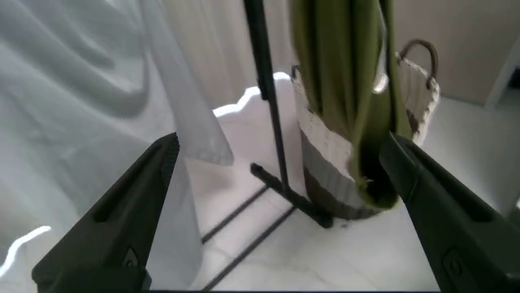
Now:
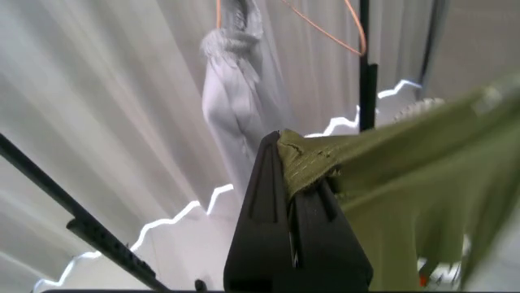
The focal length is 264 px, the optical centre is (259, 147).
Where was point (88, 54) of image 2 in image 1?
out of view
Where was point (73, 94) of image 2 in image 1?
out of view
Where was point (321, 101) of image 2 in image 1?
[229, 65]
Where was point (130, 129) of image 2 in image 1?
out of view
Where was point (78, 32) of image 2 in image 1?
out of view
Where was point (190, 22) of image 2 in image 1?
out of view
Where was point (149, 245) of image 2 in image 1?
[18, 264]
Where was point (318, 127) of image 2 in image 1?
[230, 96]
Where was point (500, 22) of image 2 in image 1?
out of view
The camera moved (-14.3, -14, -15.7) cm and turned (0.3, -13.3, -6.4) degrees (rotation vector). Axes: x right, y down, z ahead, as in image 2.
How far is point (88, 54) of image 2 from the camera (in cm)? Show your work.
In image 1: out of view, so can't triangulate
Depth by eye ≈ 86.7 cm
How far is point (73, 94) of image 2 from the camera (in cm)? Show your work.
In image 1: out of view, so can't triangulate
Depth by eye ≈ 90.8 cm
